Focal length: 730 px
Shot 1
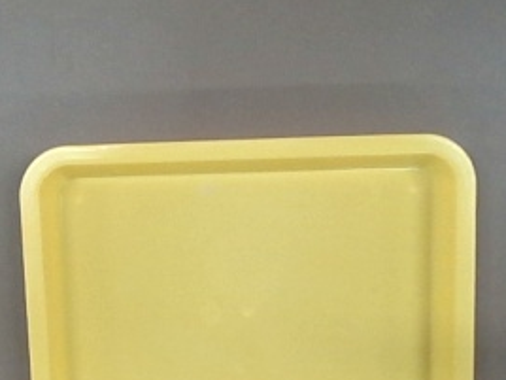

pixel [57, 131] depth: 55.7 cm
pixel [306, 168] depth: 56.7 cm
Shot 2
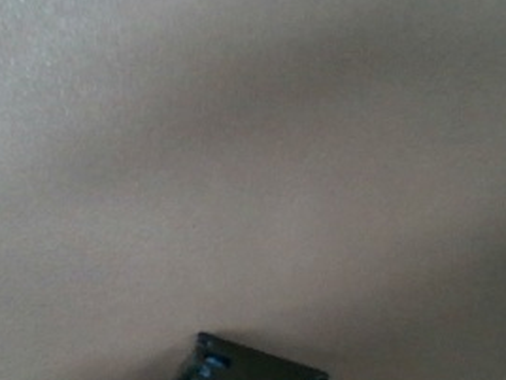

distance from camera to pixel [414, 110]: 15.9 cm
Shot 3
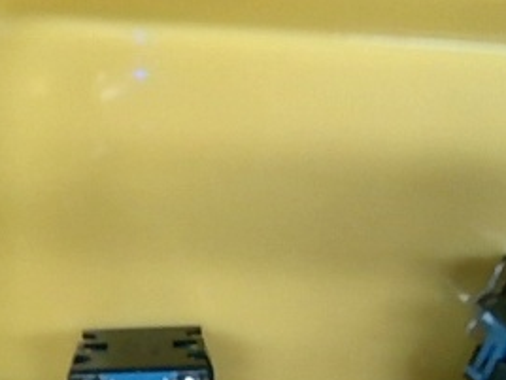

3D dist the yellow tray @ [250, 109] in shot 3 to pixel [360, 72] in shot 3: 2.9 cm
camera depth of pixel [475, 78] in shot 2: 15.7 cm
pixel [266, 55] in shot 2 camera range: 15.6 cm
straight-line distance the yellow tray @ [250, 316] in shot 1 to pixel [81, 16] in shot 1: 26.3 cm
